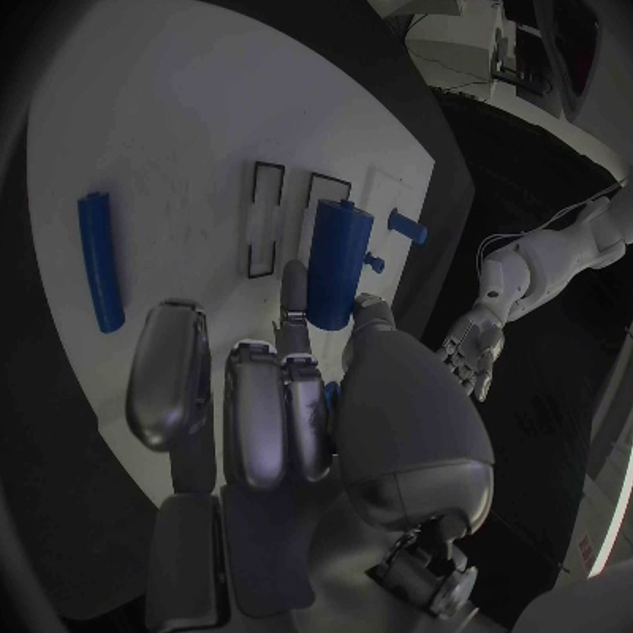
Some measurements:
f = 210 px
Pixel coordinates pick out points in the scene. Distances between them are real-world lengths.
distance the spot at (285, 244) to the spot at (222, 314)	0.058 m.
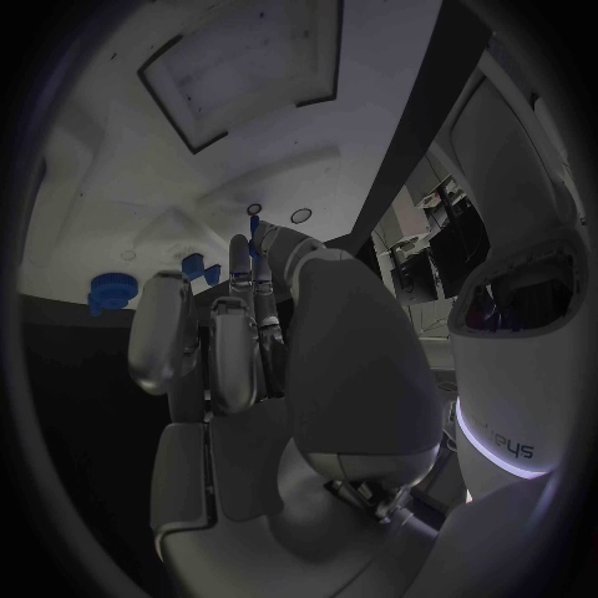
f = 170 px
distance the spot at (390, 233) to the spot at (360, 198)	1.455 m.
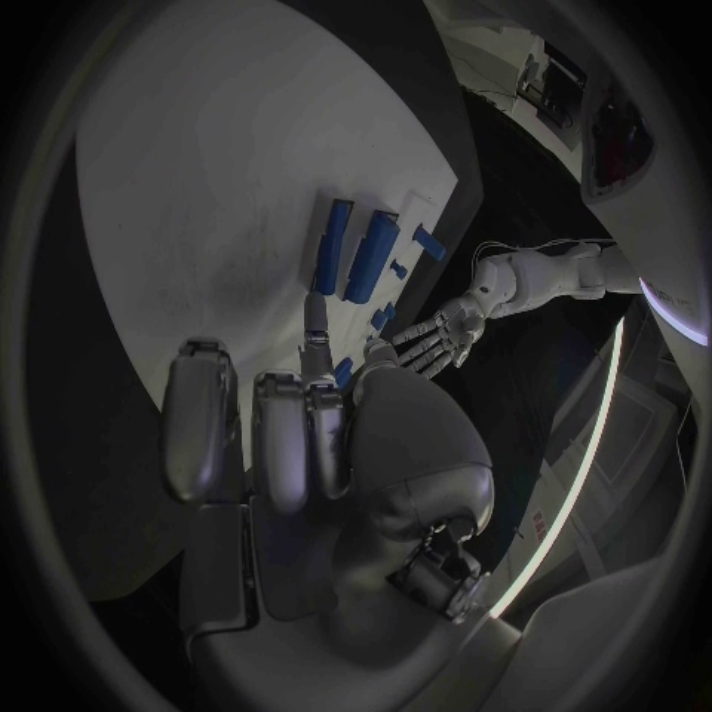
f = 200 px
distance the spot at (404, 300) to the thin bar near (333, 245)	0.380 m.
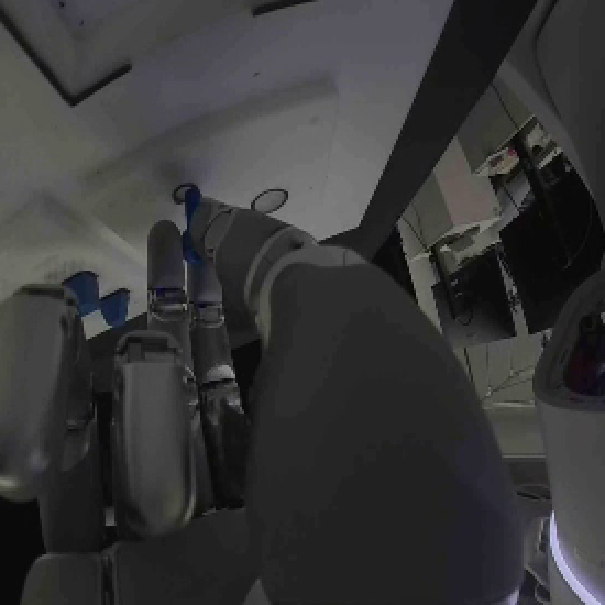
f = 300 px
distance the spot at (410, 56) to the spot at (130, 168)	0.126 m.
